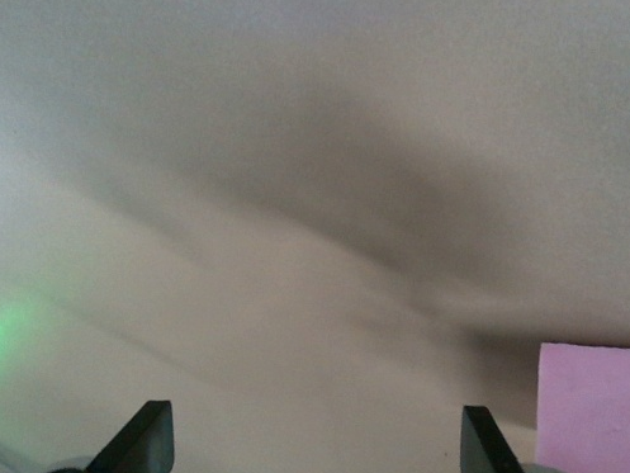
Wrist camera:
Prompt: Give an estimate of the distance between the spot at (45, 200) and the spot at (361, 429). Answer in centimeters. Reply in plain English.
Response: Roughly 19.2 centimetres in a straight line.

Prompt: The spot at (141, 358) or the spot at (45, 200): which one is nearer the camera? Reply in plain English.
Response: Looks like the spot at (45, 200).

Prompt: Say the depth of the spot at (361, 429). Answer in centimeters. Reply in plain English.
Response: 25.8 centimetres from the camera.

Prompt: Does the gap between the lens and the spot at (32, 463) exceed 72 centimetres? Write 1 for yes and 0 for no.
Response: 0

Prompt: How much distance lies between the spot at (424, 34) and the spot at (32, 463), point to point, in centimeters? Reply in plain English.
Response: 58.5 centimetres or so.

Prompt: am i right that the spot at (530, 334) is further from camera than the spot at (522, 443)
Write 1 for yes and 0 for no.
Response: 0

Prompt: Camera distance of the spot at (424, 34), in centimeters? Reply in plain English.
Response: 12.8 centimetres, roughly.

Prompt: How distant is the spot at (141, 358) from the spot at (530, 334), in centimeters? Reply in plain English.
Response: Looks like 22.0 centimetres.

